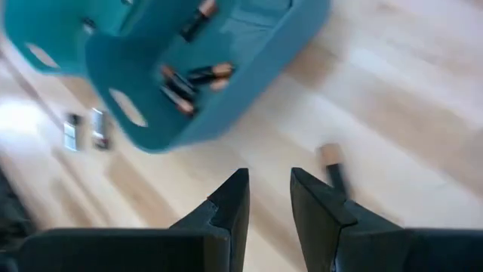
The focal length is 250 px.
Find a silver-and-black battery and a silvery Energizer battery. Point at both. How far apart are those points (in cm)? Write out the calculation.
Silver-and-black battery: at (71, 124), depth ≈ 32.3 cm
Silvery Energizer battery: at (99, 122), depth ≈ 30.2 cm
Offset across the image ≈ 5.0 cm
Depth offset = 32.3 − 30.2 = 2.1 cm
Straight-line distance = √(offset across the image² + depth offset²) = √(5.0² + 2.1²) = 5.4 cm
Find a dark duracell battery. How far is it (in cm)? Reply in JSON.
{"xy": [204, 75], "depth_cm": 24.3}
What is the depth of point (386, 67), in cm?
19.0
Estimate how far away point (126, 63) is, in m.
0.25
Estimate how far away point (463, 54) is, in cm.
17.2
